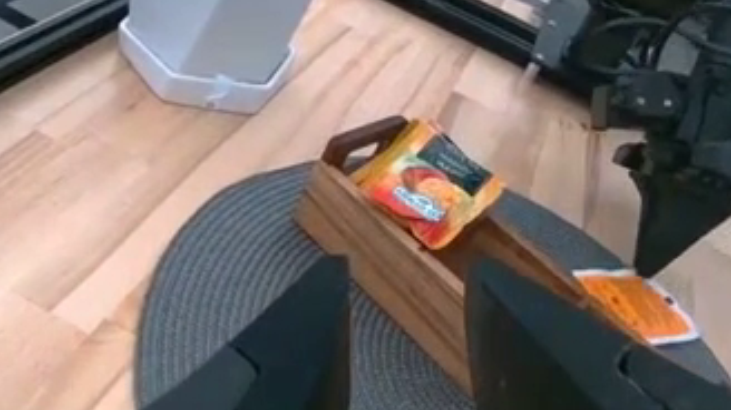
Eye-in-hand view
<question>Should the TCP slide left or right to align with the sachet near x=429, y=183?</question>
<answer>right</answer>
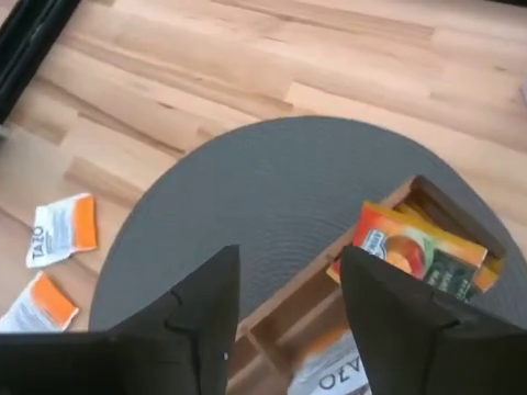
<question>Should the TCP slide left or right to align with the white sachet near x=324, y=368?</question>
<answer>right</answer>
